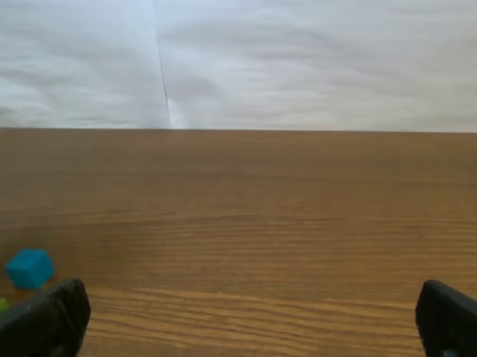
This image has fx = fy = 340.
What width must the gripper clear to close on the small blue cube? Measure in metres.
About 0.040 m
